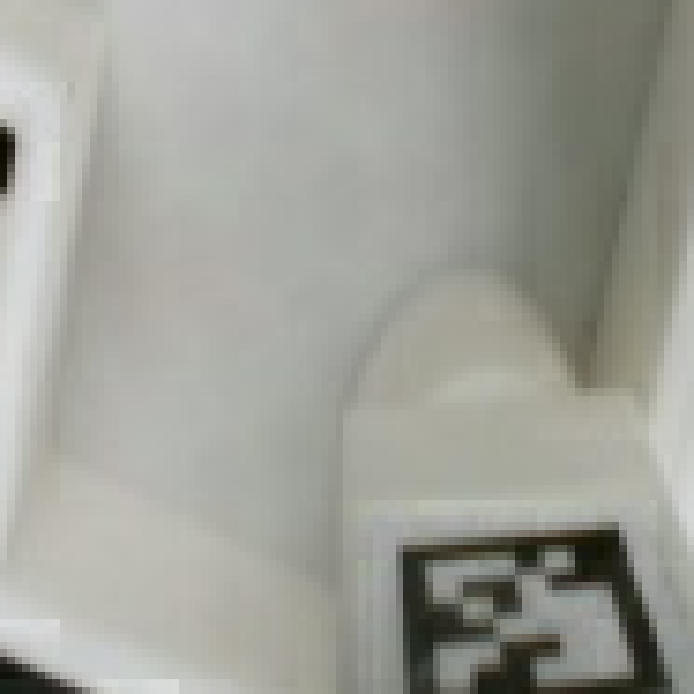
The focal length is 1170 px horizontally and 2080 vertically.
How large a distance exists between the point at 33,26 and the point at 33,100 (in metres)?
0.013

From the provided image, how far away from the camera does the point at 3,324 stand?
124 millimetres

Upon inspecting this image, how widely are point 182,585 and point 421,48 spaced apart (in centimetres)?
4.6

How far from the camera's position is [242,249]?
0.149 m

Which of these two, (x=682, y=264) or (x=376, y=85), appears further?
(x=376, y=85)

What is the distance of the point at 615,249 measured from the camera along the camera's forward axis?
0.149 metres

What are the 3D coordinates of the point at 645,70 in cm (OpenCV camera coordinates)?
(3.7, -2.0, 14.6)

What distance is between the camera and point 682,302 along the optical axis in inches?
4.92

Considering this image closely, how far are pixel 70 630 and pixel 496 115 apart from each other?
0.061 metres

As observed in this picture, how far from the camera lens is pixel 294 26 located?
14.5 cm

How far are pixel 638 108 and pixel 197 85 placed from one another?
2.13 inches

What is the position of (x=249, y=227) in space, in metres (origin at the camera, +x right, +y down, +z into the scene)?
(-0.012, -0.008, 0.148)

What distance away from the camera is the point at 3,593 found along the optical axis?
0.127 m

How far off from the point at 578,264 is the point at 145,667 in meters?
0.061

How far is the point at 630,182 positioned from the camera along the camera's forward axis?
0.148 metres

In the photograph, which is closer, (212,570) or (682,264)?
(682,264)

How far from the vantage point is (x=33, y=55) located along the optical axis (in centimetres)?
12.6

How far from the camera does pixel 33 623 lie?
127 millimetres

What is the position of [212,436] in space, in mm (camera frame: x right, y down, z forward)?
(-17, 6, 152)
